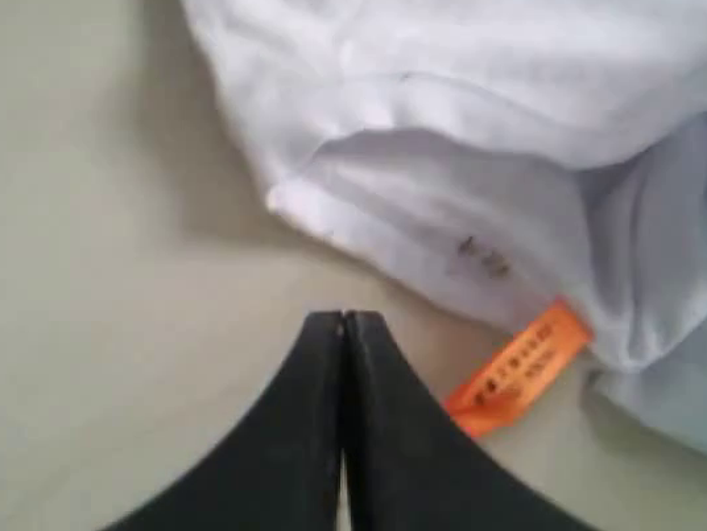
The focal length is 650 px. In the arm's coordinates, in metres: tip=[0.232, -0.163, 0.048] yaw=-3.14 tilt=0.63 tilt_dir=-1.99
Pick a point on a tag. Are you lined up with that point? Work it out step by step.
Tag: at (519, 371)
Spot straight below the gripper: (276, 346)
Error right in the image ≈ 0.055 m
Error up in the image ≈ -0.005 m
Image right, in the arm's axes = (cos(yaw), sin(yaw)) = (cos(-3.14), sin(-3.14)) = (-1.000, -0.002)
Image up, in the arm's axes = (-sin(yaw), cos(yaw)) = (0.002, -1.000)
Move = error right × image right + error up × image up = 0.055 × (-1.000, -0.002) + (-0.005) × (0.002, -1.000) = (-0.055, 0.005) m
New position = tip + move = (0.232, -0.163) + (-0.055, 0.005) = (0.177, -0.158) m
Length of the move = √((-0.055)² + 0.005²) = 0.055 m
Lined up (within 0.02 m)? 0.055 ≥ 0.02, so no
